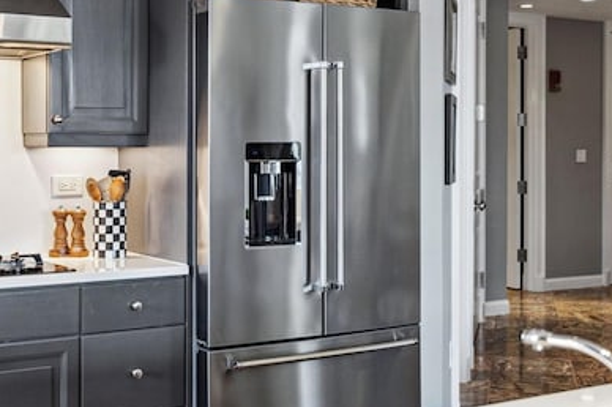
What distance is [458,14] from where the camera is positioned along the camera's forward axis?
467cm

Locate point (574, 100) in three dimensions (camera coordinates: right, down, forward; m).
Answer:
(2.41, -0.93, 9.21)

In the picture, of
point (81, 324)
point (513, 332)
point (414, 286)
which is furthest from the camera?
point (513, 332)

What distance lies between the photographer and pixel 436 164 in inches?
156

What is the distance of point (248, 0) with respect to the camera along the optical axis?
134 inches

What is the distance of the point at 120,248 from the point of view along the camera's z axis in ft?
12.4

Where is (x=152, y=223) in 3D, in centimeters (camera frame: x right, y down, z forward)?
(-56, 7, 372)

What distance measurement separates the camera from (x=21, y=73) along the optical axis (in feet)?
12.3

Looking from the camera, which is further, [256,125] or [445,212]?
[445,212]

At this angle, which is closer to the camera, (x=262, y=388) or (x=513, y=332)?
(x=262, y=388)

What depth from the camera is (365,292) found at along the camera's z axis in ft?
12.1

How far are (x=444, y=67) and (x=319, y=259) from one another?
981 mm

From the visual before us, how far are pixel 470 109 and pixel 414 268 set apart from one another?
1.83 m

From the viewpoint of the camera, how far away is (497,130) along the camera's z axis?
26.0 feet

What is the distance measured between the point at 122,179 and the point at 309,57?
822 millimetres

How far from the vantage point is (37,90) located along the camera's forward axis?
11.8ft

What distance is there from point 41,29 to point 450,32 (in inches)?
67.2

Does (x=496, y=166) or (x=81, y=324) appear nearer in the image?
(x=81, y=324)

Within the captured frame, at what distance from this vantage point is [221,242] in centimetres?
340

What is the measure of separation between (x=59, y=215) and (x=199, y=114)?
74 cm

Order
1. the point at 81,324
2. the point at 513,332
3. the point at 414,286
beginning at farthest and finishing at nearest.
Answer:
the point at 513,332
the point at 414,286
the point at 81,324

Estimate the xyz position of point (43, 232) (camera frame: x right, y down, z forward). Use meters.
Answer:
(-0.99, 0.11, 3.82)

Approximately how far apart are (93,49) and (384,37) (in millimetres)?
1043
